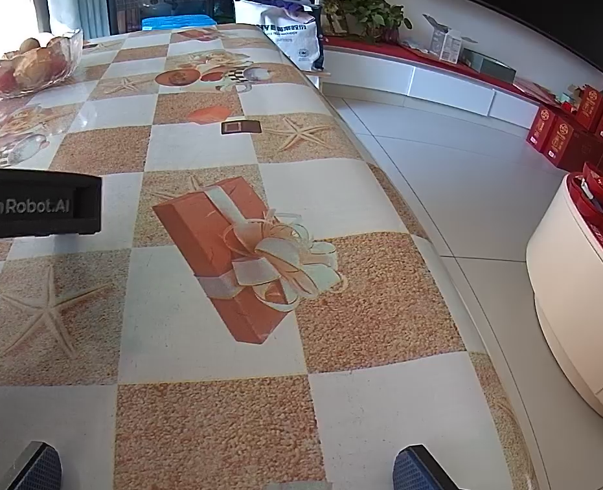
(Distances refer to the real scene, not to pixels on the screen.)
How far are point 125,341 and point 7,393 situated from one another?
0.156 feet

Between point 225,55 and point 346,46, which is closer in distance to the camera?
point 225,55

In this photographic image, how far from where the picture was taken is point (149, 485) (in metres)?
0.09

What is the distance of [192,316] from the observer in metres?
0.14

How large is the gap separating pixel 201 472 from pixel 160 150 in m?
0.19

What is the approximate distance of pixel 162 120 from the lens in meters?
0.26

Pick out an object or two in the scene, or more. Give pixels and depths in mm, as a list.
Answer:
- bowl (27, 65): 282 mm

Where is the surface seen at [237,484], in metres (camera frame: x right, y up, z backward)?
(-0.016, -0.065, -0.095)

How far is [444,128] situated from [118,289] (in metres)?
1.99

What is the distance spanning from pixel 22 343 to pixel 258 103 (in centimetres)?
23.2

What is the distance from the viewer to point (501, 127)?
2169 millimetres

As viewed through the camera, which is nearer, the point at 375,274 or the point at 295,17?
the point at 375,274

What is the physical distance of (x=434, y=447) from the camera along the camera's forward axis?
0.361ft

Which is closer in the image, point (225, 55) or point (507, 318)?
point (225, 55)

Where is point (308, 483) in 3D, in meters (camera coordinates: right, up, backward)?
(0.004, -0.066, -0.098)

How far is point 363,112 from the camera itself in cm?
177.0

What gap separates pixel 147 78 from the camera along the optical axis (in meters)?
0.33

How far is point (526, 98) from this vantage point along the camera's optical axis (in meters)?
2.02
